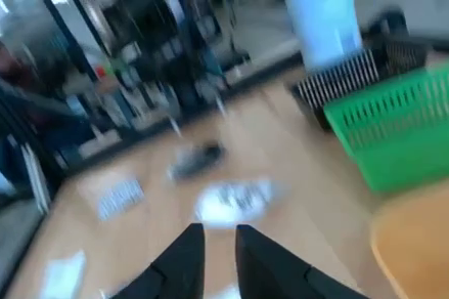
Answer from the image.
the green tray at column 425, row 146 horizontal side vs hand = right
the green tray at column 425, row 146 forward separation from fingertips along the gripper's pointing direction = 17.8 cm
